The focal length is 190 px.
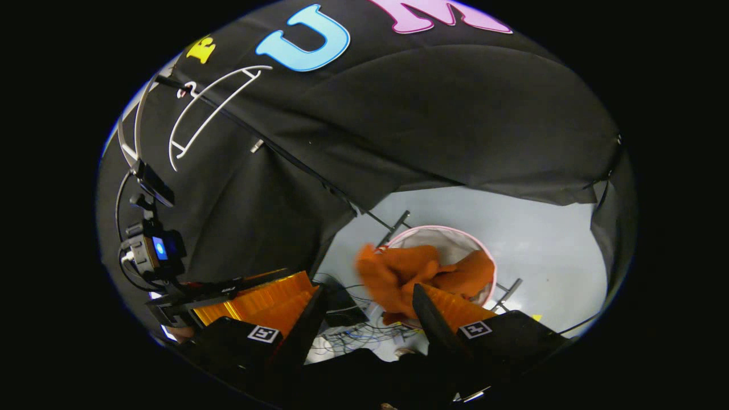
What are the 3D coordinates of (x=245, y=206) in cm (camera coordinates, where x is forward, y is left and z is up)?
(90.4, 71.0, 2.3)

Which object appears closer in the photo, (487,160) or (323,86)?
(323,86)

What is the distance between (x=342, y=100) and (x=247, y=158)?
1.868 ft

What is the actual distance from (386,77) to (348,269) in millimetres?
1353

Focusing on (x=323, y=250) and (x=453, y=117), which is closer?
(x=453, y=117)

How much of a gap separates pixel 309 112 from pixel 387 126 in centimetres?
31.6

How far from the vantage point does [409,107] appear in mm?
496

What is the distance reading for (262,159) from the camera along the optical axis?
78.2 centimetres

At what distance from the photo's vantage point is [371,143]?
769 millimetres

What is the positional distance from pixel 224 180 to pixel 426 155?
3.340 feet

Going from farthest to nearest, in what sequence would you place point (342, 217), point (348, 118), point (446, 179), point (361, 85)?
1. point (342, 217)
2. point (446, 179)
3. point (348, 118)
4. point (361, 85)

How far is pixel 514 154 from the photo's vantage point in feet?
1.697

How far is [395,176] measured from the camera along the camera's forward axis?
1138 mm

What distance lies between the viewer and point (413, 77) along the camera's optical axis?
0.370 metres

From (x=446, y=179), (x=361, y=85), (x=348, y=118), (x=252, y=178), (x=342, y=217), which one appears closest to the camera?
(x=361, y=85)

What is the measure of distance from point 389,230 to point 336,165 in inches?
23.79

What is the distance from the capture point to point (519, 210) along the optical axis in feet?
2.414

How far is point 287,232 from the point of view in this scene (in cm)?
123.3

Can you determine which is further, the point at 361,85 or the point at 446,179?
the point at 446,179

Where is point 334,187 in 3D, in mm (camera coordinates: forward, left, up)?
(1116, 194, 157)

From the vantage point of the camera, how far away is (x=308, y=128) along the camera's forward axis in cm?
71.3

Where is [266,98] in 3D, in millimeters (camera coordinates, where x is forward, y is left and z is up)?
(535, 410, 522)

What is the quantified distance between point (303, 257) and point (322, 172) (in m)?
0.941
